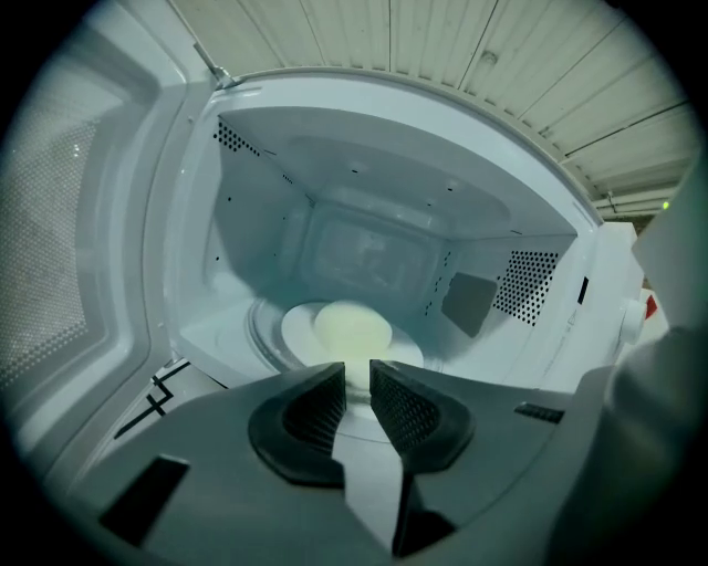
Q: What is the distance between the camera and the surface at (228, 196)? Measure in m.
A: roughly 0.125 metres
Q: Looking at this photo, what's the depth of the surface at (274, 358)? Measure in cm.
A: roughly 12.1 centimetres
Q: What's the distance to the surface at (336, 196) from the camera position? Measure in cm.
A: roughly 26.4 centimetres
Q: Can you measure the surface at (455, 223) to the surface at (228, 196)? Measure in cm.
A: roughly 28.0 centimetres
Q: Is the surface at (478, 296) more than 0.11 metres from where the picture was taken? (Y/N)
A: Y
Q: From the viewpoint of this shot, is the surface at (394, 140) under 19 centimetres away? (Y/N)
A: Y
